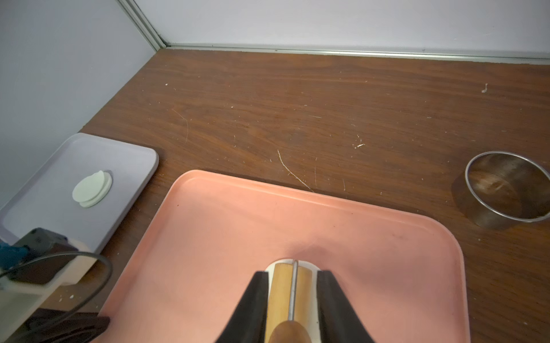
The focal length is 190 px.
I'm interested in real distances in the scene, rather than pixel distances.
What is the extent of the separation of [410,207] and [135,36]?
81.4 centimetres

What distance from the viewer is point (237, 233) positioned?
10.76 inches

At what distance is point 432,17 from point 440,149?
0.216 m

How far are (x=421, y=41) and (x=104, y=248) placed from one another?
63.4cm

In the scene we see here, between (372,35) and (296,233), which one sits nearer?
(296,233)

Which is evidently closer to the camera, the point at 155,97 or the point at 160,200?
the point at 160,200

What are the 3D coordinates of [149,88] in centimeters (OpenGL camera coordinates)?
(-35.5, 22.0, -56.8)

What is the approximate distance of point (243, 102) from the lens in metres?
0.426

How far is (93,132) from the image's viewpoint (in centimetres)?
52.2

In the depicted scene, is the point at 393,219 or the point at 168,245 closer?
the point at 393,219

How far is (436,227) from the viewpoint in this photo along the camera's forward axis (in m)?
0.209

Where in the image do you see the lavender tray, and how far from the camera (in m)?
(130, 166), 0.407 m

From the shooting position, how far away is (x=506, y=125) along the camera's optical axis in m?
0.253

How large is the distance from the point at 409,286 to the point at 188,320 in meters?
0.254

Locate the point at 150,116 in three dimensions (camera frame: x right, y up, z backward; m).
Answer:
(-0.308, 0.128, -0.494)

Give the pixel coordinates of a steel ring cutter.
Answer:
(505, 190)

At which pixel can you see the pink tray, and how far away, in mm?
[237,237], 271 mm

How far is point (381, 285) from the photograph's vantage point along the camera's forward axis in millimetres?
200

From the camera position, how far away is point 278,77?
44.1cm

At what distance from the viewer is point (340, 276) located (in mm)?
214

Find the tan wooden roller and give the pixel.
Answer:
(284, 294)
